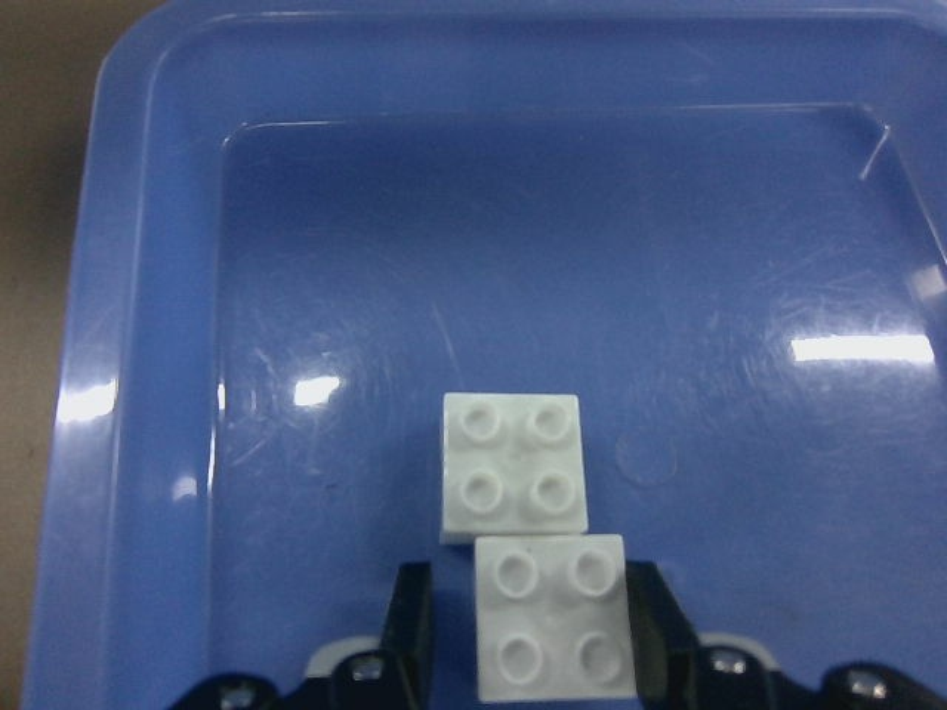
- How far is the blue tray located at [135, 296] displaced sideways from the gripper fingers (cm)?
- 9.0 centimeters to the left.
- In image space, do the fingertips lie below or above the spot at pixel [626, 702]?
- The fingertips appear above the spot at pixel [626, 702] in the frame.
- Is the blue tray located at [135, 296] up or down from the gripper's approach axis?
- Go up.
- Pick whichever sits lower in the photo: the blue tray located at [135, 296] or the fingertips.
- The fingertips are lower in the photo.
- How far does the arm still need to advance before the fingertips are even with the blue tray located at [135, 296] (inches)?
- Around 0.2 inches to go.
